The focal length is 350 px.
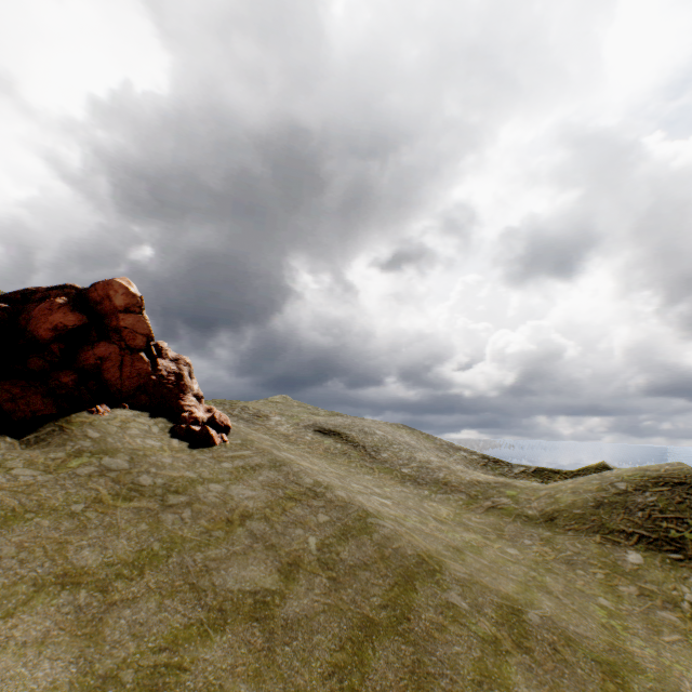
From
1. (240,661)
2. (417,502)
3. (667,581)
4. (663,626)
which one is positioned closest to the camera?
(240,661)

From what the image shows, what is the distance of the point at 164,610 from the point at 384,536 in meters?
8.75

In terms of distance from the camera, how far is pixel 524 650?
37.2 ft

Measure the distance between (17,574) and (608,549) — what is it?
28183mm

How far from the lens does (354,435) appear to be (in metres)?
43.2

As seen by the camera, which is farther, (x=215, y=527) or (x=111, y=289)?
(x=111, y=289)

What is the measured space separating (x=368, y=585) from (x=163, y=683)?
6709 millimetres

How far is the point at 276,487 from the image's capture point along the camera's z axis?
17266mm

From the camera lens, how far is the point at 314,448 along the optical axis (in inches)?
1502

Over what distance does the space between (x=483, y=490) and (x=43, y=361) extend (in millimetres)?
33280

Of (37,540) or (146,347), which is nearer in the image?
(37,540)

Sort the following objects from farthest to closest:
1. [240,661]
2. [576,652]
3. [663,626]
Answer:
[663,626], [576,652], [240,661]

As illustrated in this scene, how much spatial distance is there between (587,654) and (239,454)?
1692 centimetres

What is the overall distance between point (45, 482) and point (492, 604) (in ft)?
56.5

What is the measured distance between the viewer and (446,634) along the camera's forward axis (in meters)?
11.1

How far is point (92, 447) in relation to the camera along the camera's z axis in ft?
51.8

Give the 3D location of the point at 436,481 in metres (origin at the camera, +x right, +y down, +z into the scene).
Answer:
(8.40, 12.62, 32.19)

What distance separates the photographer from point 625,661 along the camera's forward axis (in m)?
12.2

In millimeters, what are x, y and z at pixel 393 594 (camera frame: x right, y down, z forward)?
(1654, 8724, 12164)

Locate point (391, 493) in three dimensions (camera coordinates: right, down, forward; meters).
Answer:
(3.59, 11.54, 27.06)

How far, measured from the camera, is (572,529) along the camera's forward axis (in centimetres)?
2380

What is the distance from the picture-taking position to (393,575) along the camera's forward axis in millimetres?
13008

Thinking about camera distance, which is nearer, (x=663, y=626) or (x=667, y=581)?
(x=663, y=626)
